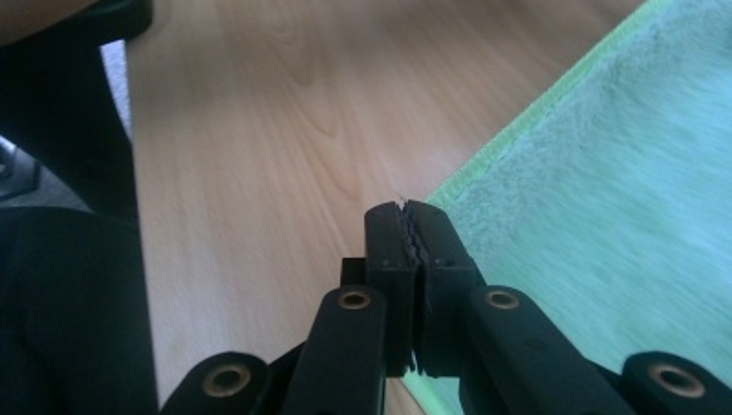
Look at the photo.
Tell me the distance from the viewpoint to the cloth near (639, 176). 0.175 m
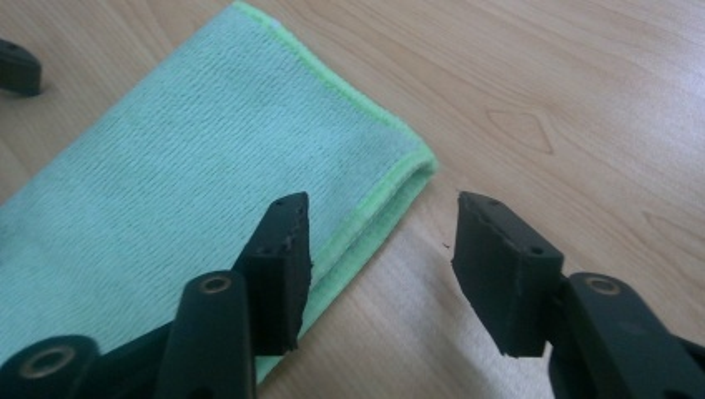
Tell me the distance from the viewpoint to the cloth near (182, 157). 0.143 m
